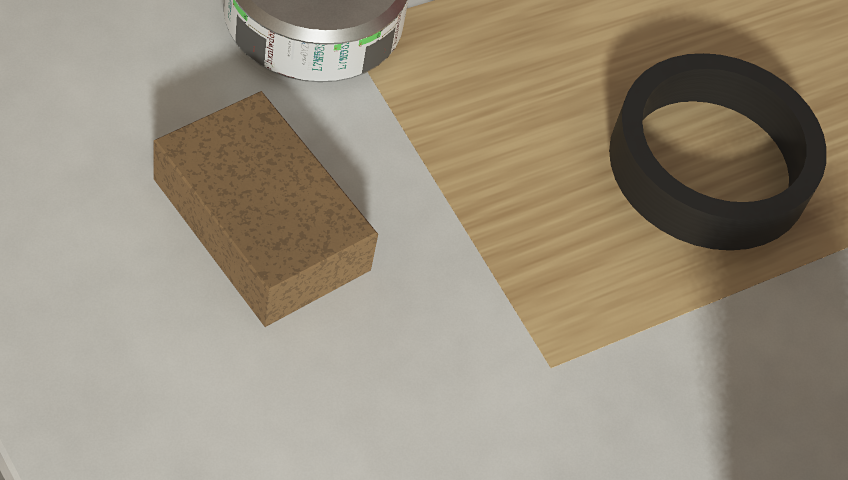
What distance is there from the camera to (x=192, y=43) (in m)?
0.715

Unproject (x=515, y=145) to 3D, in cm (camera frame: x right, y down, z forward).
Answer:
(4.2, -4.3, 70.7)

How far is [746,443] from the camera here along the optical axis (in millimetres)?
636

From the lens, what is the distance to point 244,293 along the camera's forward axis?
0.636 meters

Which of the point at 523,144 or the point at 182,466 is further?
the point at 523,144

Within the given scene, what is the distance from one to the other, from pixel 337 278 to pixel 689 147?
0.615 ft

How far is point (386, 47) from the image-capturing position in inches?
28.00

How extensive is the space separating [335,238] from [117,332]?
0.096 metres

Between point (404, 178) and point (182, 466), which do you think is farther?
point (404, 178)

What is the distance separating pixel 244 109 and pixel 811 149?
0.255 metres

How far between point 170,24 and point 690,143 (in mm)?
249

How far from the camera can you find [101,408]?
1.983ft

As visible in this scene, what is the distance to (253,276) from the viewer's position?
61.9cm

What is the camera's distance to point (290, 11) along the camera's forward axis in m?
0.687

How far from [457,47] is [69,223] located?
0.204 m

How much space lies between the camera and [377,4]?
0.697 meters

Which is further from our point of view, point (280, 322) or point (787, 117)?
point (787, 117)

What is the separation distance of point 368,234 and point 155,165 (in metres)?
0.099

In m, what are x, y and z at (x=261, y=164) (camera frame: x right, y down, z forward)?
(-0.068, -0.032, 0.645)

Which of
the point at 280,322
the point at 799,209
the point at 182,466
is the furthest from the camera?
the point at 799,209

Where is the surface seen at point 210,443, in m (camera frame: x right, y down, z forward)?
(-0.083, 0.079, 0.602)

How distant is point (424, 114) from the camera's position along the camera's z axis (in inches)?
27.95

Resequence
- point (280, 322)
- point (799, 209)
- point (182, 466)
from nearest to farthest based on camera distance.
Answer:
point (182, 466) → point (280, 322) → point (799, 209)
